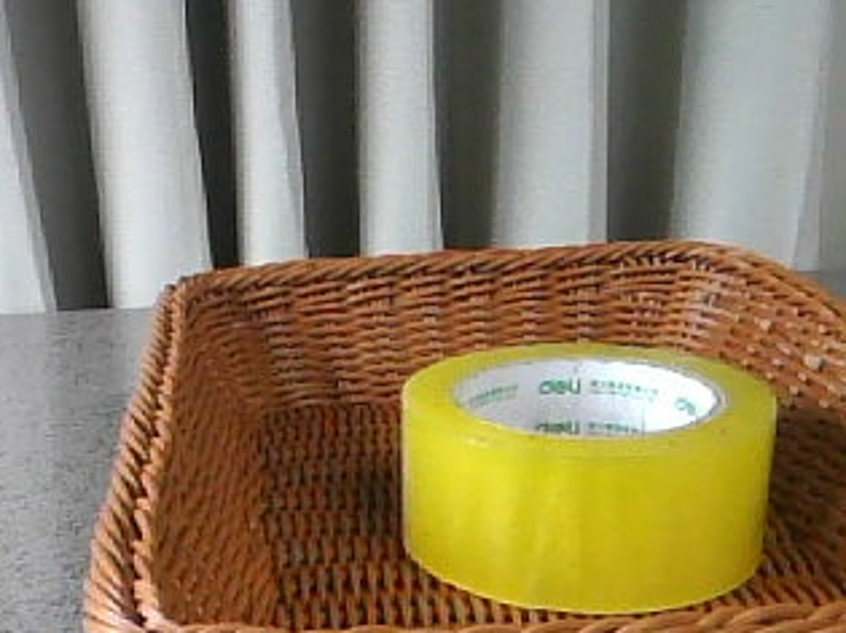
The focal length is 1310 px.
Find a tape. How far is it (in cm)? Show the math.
Position in the image: (581, 476)
Edge pixels: (404, 478), (766, 478)
Size in the image = 766 - 404 = 362 px
Physical size ≈ 10.4 cm
Depth = focal length · physical size / size in the image = 1310 · 10.4 / 362 = 37.6 cm
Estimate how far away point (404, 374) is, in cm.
55.4
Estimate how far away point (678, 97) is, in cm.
76.2
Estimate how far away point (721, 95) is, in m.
0.740
